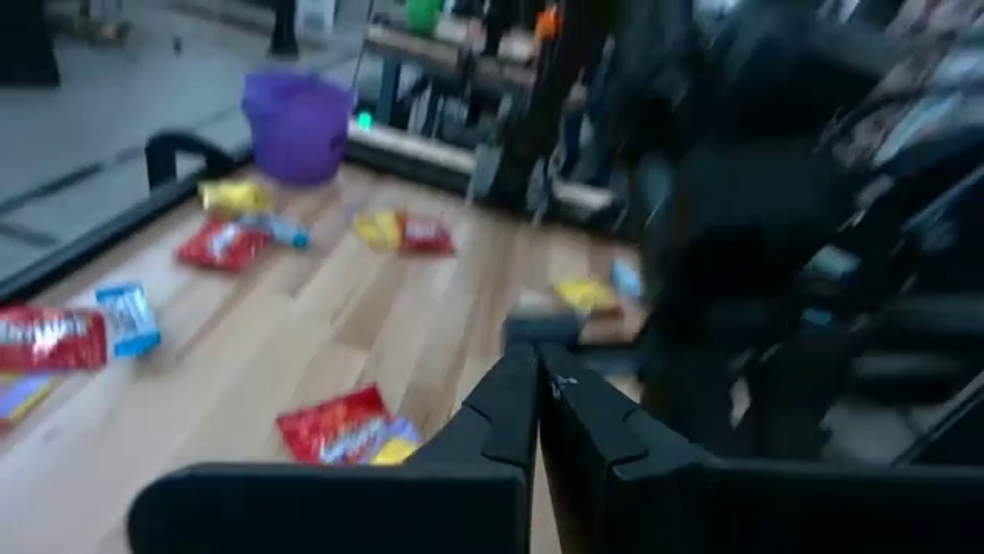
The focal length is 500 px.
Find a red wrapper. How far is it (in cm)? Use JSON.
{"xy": [53, 339], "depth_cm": 37.2}
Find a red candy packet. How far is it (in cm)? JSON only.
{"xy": [332, 431], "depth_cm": 37.4}
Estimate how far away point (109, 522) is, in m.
0.295
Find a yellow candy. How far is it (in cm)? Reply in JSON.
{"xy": [589, 297], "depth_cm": 61.2}
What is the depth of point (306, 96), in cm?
71.9
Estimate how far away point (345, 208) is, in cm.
66.2
